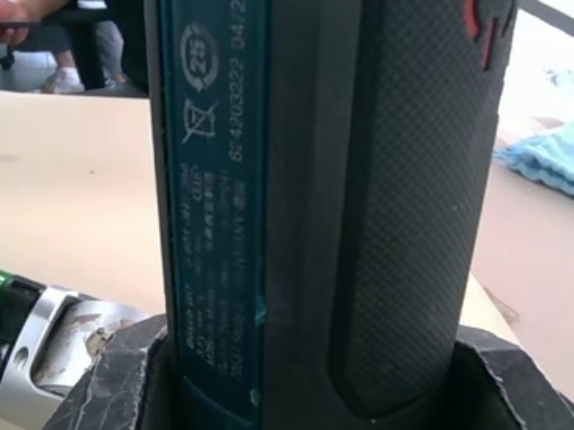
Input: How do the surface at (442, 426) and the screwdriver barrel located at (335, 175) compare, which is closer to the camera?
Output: The nearer one is the screwdriver barrel located at (335, 175).
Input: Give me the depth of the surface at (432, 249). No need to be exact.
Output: Its depth is about 6 centimetres.
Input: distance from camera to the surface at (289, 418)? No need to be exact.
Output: Roughly 7 centimetres from the viewpoint.
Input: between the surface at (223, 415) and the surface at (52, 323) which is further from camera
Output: The surface at (52, 323).
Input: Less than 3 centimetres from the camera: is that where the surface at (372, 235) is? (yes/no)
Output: No.
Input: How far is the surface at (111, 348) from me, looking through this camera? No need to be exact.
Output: Depth: 8 centimetres.
